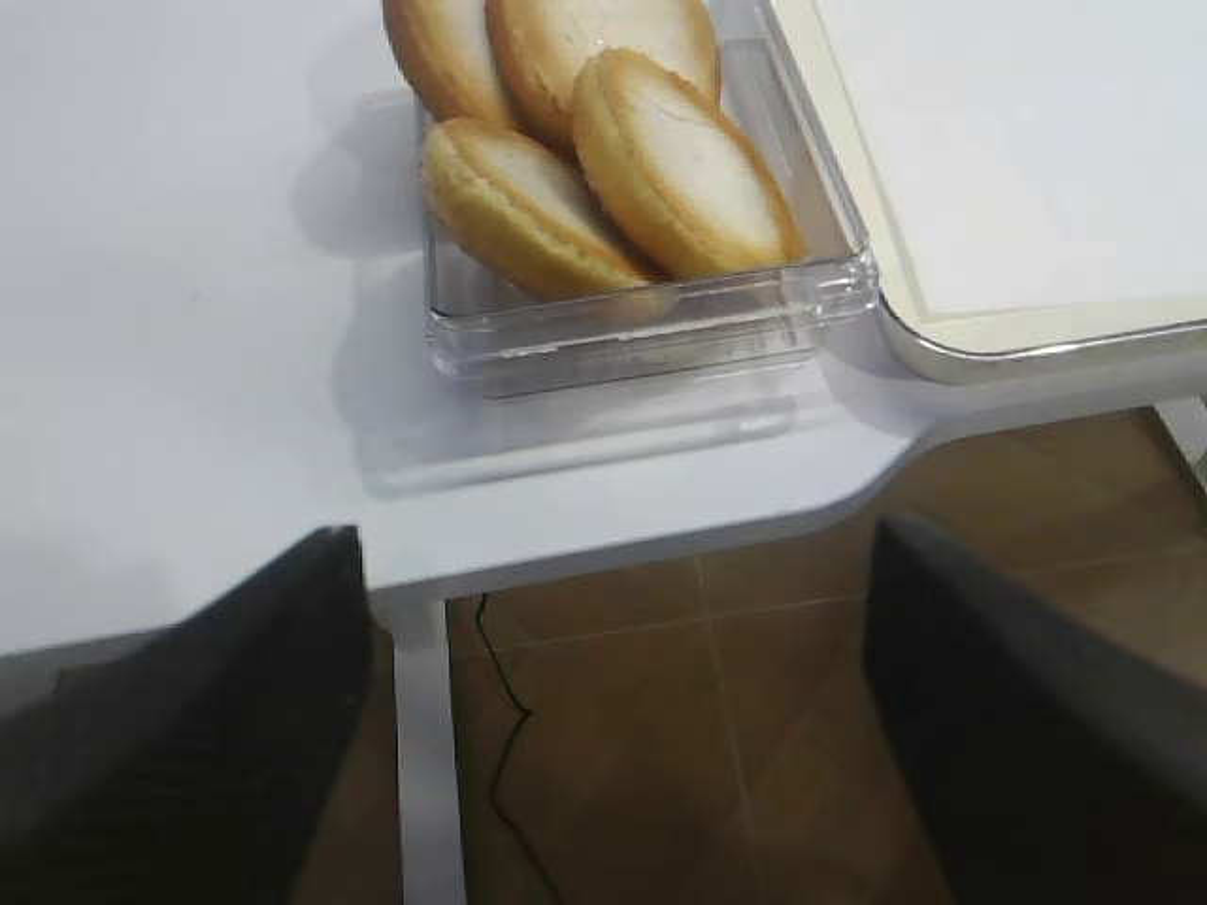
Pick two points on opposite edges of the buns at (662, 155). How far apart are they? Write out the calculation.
True span ≈ 8.4 cm
Endpoints: (590, 61), (750, 271)
Apparent span = √((750 − 590)² + (271 − 61)²) = 264 px
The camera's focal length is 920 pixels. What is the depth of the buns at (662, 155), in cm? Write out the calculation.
Depth = focal length × true span ÷ apparent span = 920 × 8.4 ÷ 264 = 29.3 cm
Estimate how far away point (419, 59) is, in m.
0.31
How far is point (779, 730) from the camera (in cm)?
110.1
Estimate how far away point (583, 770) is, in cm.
109.2
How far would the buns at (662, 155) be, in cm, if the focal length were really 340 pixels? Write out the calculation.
Depth = focal length × true span ÷ apparent span = 340 × 8.4 ÷ 264 = 10.8 cm
